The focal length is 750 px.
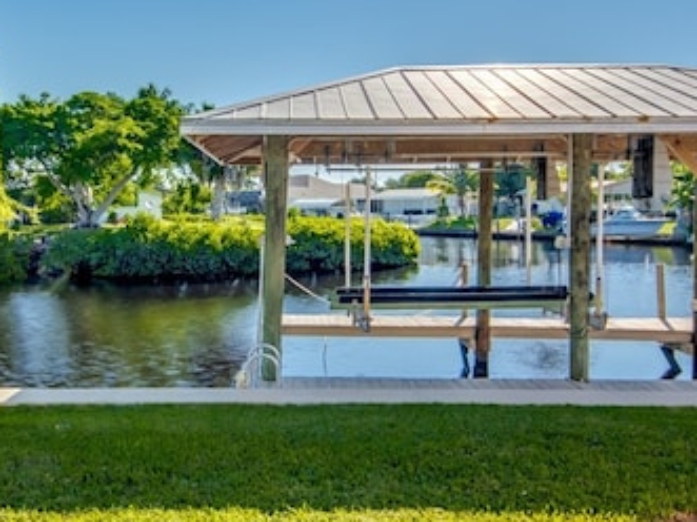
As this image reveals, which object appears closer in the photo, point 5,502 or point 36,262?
point 5,502

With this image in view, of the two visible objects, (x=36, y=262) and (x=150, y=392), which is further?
(x=36, y=262)

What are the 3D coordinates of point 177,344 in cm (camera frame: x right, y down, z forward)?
(-369, 179, 1578)

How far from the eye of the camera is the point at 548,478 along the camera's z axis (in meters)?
4.81

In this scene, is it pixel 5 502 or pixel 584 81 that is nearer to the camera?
pixel 5 502

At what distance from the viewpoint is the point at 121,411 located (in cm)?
641

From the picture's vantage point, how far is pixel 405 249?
31823mm

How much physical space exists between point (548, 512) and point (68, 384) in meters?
9.77

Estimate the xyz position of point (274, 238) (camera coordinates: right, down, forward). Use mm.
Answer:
(-777, -227, 7704)

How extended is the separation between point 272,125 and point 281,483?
12.2 feet

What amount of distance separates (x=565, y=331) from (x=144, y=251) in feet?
67.9

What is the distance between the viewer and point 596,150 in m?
9.90

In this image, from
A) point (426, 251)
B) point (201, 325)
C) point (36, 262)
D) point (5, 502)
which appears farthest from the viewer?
point (426, 251)

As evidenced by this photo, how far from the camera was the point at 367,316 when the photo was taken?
341 inches

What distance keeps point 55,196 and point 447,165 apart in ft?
98.6

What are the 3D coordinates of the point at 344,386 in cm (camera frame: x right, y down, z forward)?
(-6, 130, 770)

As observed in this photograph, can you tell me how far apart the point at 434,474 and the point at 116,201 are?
121ft

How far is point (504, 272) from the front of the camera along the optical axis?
27.3 m

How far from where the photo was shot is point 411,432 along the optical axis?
19.0ft

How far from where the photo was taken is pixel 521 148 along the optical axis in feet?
32.1

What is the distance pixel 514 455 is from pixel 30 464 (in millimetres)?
3319

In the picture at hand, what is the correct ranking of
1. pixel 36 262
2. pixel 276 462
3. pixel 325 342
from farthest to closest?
pixel 36 262, pixel 325 342, pixel 276 462

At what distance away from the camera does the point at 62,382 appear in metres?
12.3
